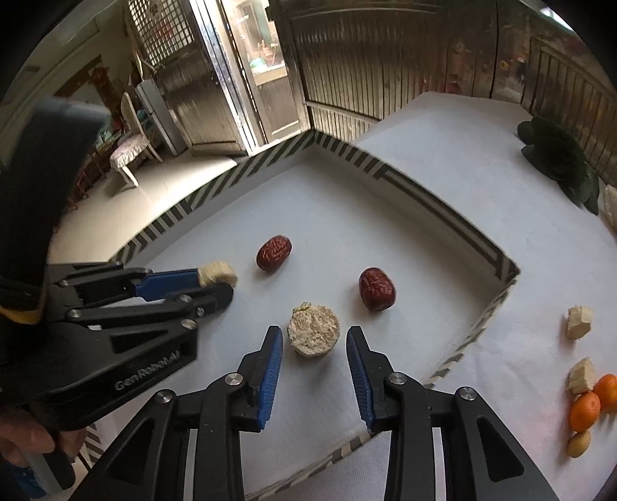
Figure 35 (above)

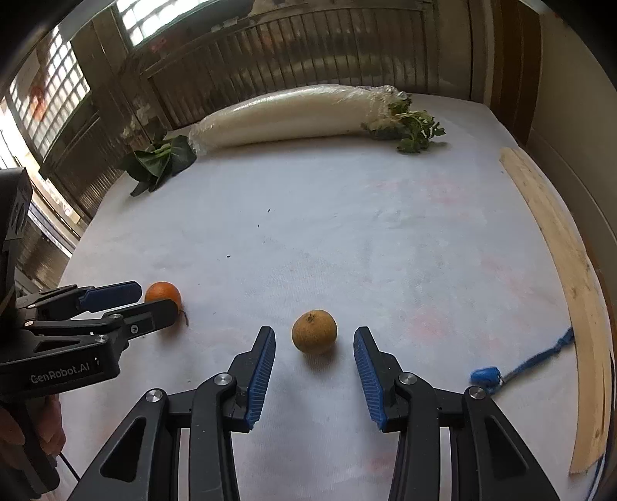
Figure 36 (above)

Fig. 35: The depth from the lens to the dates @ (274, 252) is 161 millimetres.
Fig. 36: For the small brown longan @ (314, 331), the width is 25 millimetres.
